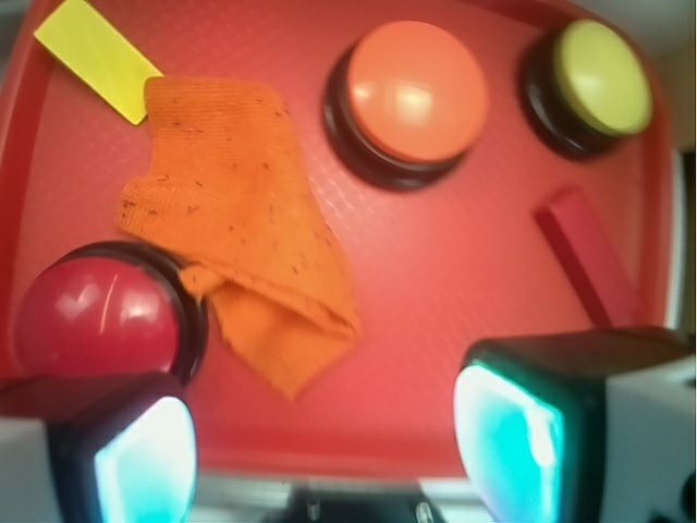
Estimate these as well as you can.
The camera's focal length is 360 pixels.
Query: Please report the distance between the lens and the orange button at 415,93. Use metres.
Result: 0.17 metres
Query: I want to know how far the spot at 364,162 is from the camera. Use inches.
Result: 8 inches
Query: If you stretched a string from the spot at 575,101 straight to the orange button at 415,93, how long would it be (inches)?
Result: 4 inches
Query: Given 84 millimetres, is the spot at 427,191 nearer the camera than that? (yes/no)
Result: no
